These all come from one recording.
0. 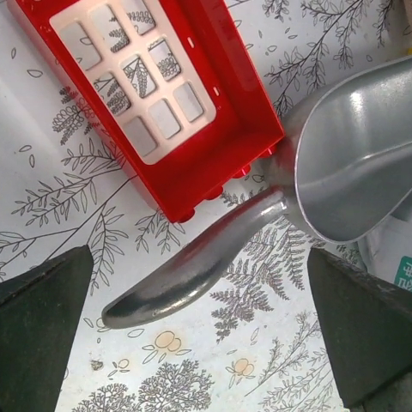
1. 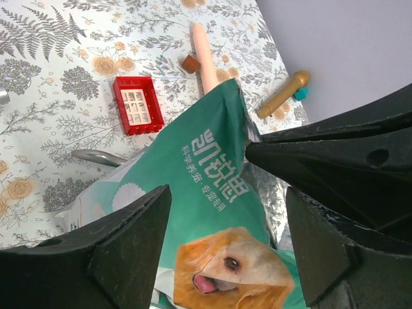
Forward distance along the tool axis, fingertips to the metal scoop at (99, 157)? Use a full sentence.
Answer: The approach-axis offset between the TCP and the metal scoop at (99, 157) is 0.183 m.
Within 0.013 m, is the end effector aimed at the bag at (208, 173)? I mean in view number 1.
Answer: no
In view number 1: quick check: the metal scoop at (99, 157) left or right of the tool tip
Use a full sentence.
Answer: The metal scoop at (99, 157) lies to the gripper's left.
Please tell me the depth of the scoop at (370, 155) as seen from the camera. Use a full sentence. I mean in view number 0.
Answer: Measured from the camera, the scoop at (370, 155) is 0.235 m away.
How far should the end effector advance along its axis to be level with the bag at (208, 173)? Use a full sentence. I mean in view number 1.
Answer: Ignoring sideways offset, the bag at (208, 173) is ahead of the fingertips along the approach axis by 0.033 m.
